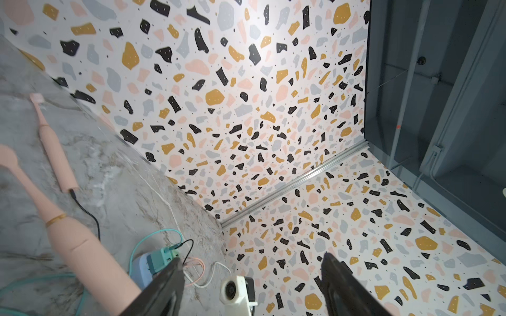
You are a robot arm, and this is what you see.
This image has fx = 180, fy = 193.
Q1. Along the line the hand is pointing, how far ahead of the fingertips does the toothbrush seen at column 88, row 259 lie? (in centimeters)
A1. approx. 4.1cm

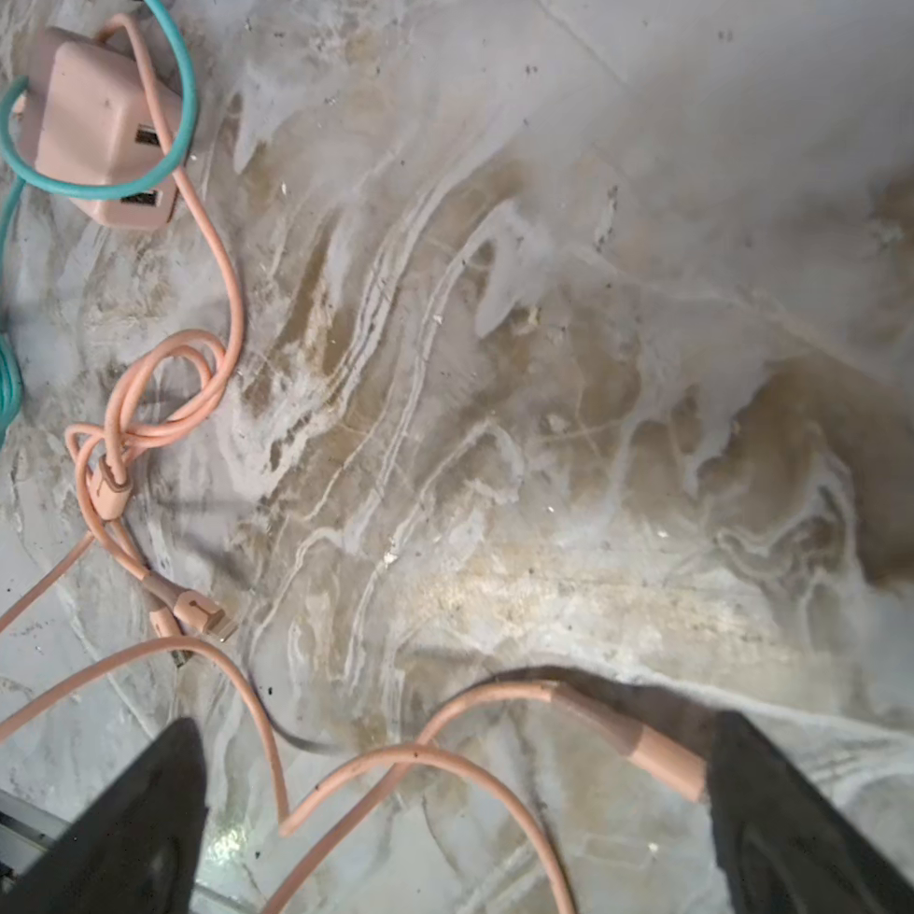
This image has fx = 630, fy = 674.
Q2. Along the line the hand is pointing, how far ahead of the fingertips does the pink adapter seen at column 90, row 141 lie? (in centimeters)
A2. approx. 12.9cm

